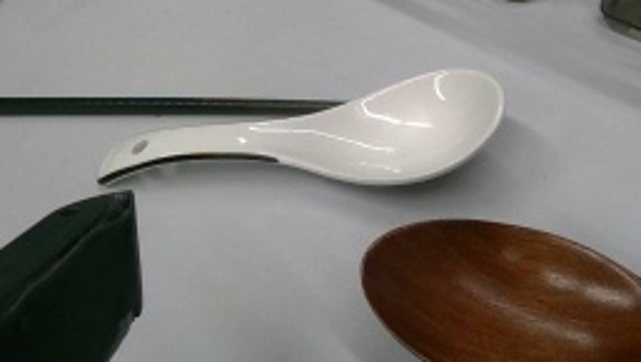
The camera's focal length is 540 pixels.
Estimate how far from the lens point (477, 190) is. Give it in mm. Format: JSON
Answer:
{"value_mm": 156}
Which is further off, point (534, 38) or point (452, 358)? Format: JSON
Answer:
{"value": "point (534, 38)"}
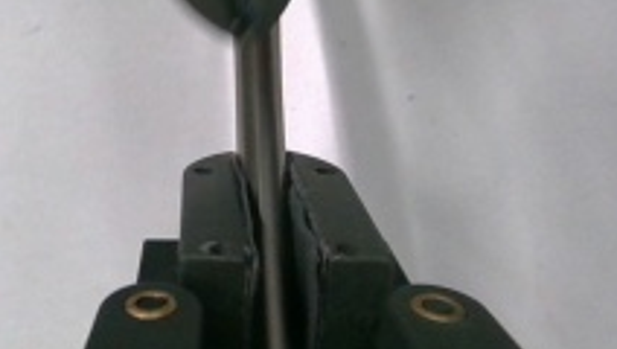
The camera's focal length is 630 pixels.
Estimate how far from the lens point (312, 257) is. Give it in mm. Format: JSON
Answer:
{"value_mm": 79}
